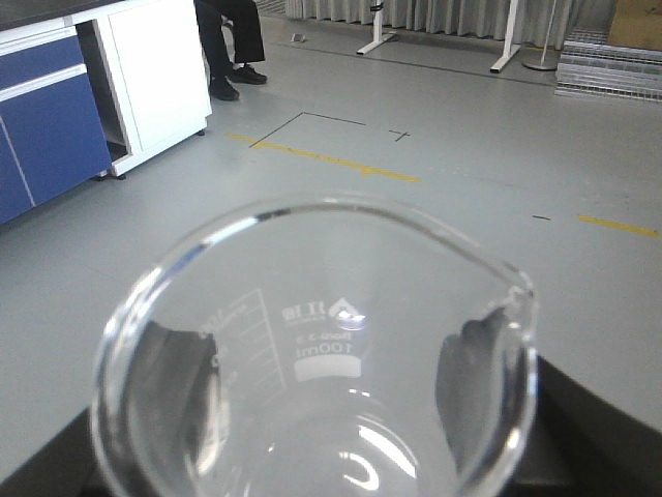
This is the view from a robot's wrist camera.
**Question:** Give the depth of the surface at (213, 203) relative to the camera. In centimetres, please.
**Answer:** I'd estimate 223.6 cm.

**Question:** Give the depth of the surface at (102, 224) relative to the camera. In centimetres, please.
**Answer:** I'd estimate 211.6 cm.

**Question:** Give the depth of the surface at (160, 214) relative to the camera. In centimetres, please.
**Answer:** I'd estimate 216.5 cm.

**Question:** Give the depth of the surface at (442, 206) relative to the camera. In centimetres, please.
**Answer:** I'd estimate 218.6 cm.

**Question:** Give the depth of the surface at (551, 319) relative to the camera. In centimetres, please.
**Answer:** I'd estimate 163.2 cm.

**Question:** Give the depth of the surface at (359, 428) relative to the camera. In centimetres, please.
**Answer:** I'd estimate 11.8 cm.

